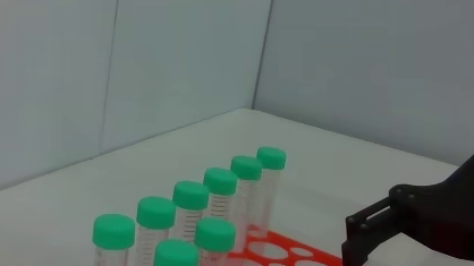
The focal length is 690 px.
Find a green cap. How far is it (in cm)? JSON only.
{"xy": [176, 256], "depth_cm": 32.5}
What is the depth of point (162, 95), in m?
0.83
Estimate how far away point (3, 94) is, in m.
0.60
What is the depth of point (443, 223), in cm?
42.5
